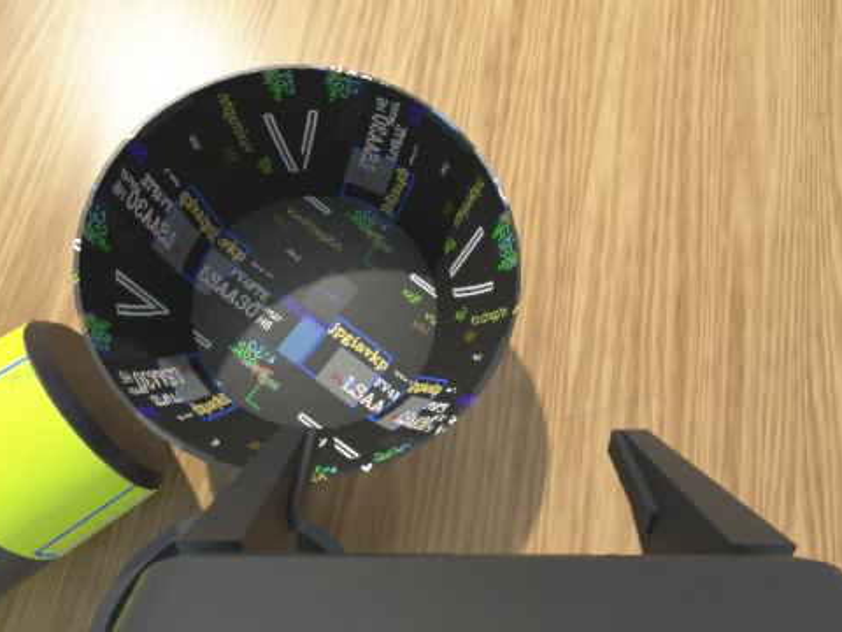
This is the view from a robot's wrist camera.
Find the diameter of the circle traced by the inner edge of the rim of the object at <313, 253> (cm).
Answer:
14.2
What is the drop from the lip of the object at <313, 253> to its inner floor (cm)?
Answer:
7.1
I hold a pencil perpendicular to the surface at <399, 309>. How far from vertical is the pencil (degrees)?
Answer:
0
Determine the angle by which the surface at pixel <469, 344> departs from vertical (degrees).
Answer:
13
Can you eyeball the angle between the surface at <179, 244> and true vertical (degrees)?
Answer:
16
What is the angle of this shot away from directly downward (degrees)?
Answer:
16
